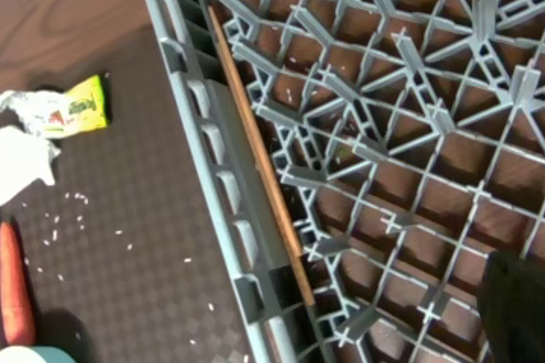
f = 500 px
**I want to know the distance between the gripper fingertips and the thin wooden stick at (261, 160). Measure in m.**
0.319 meters

